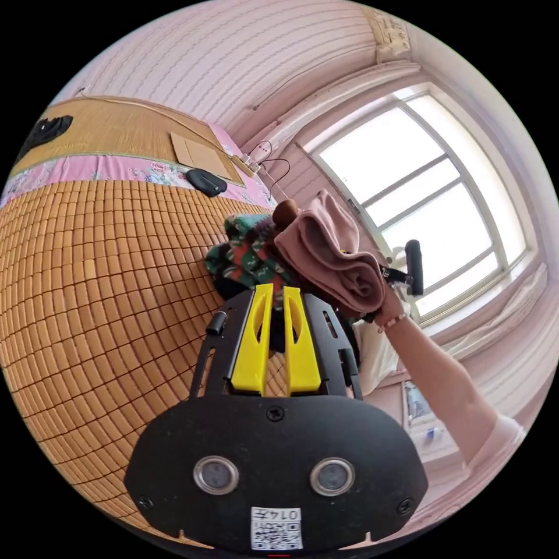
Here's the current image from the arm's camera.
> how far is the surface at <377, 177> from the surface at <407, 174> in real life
29.6 cm
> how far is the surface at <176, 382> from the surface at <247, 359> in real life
21.5 cm
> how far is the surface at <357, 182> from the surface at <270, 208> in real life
102.8 cm
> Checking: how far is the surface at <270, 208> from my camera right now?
78.2 cm
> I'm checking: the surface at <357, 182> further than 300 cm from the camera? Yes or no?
no
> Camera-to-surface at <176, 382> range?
18.8 cm
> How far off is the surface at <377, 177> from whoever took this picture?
113.3 cm
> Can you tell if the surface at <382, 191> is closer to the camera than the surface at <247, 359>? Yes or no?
no
